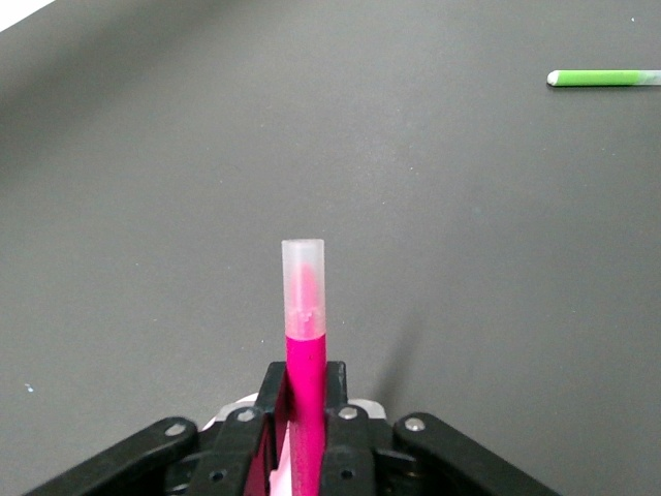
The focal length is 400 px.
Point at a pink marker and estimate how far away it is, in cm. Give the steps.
Pixel: (302, 253)
Opposite edges: (286, 368), (326, 367)
Size in pixels = sqrt((326 - 286)^2 + (368 - 367)^2) = 40 px
Real size: about 1.4 cm
Depth = focal length * real size / size in pixels = 400 * 1.4 / 40 = 14.0 cm
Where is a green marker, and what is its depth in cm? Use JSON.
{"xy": [559, 78], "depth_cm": 43.5}
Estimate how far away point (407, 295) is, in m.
0.311
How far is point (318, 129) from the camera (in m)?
0.403
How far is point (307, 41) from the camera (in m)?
0.480
